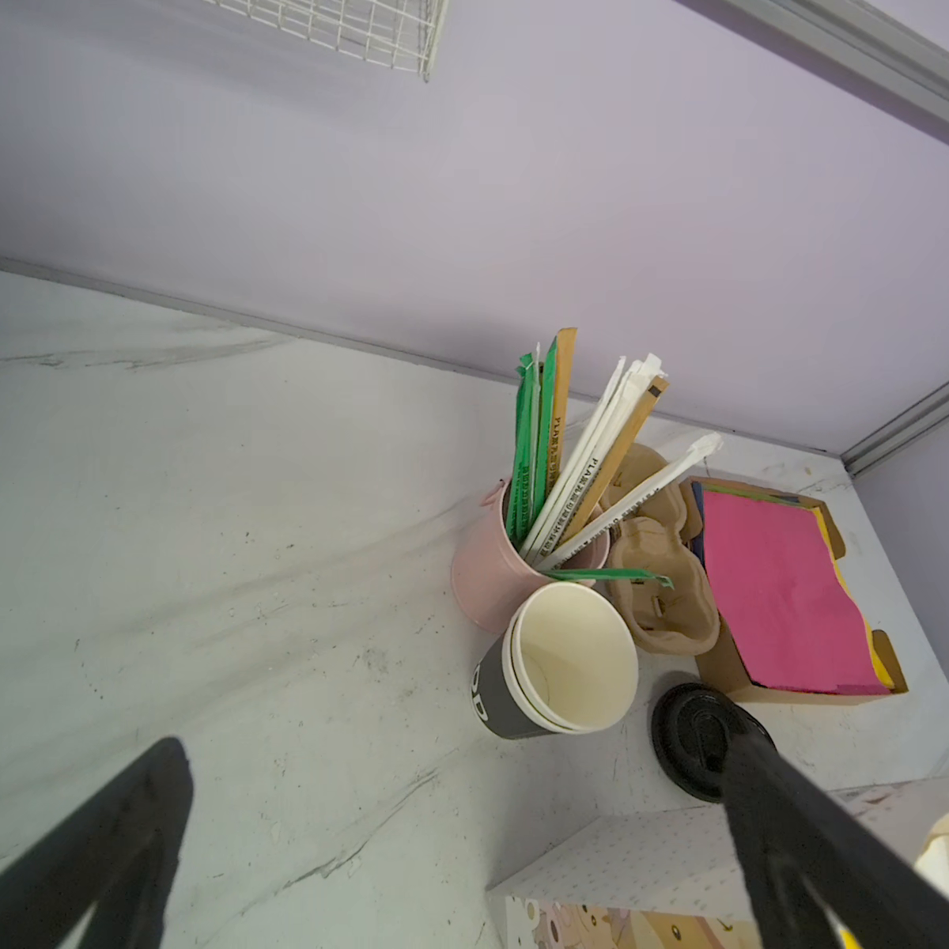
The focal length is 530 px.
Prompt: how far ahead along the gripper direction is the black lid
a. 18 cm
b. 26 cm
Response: b

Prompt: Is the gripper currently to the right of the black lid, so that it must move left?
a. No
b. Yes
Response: a

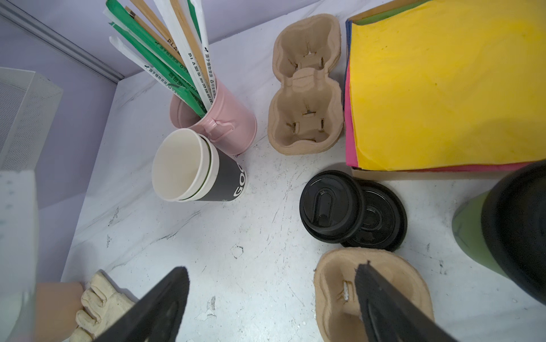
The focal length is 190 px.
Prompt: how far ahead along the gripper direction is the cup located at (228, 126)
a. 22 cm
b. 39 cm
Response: a

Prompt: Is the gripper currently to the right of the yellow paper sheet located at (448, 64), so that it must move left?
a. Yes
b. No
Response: b

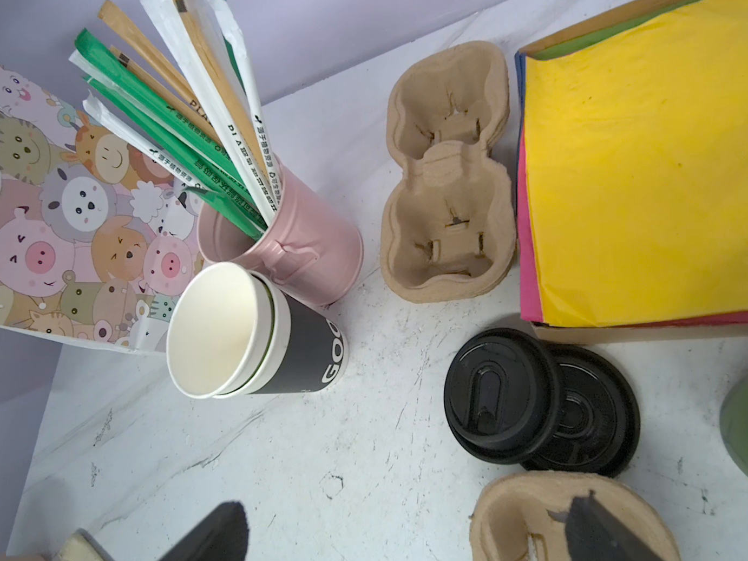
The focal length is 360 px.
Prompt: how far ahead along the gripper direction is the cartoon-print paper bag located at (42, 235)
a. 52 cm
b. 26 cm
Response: b

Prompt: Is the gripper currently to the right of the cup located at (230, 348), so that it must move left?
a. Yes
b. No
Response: a

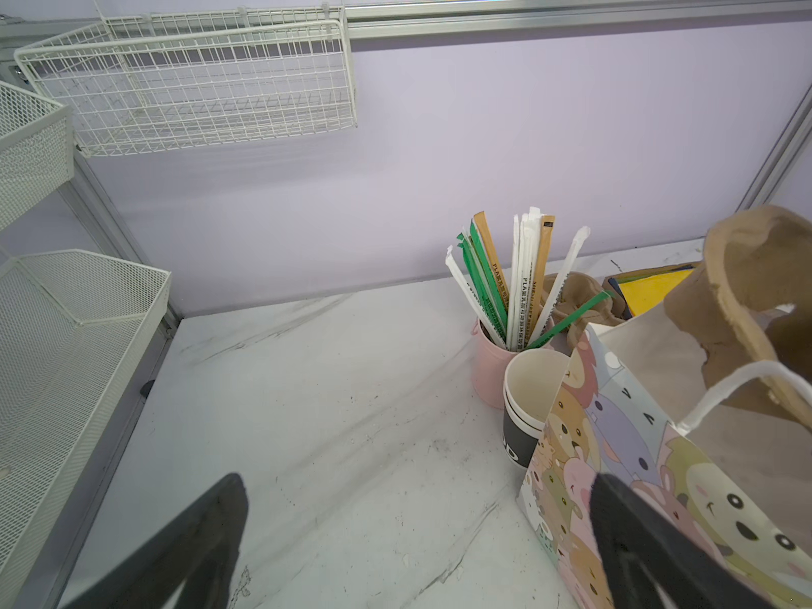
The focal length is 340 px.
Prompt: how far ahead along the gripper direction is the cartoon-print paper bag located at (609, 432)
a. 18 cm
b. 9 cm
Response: b

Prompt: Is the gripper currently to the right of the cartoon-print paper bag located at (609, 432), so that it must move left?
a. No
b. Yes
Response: a

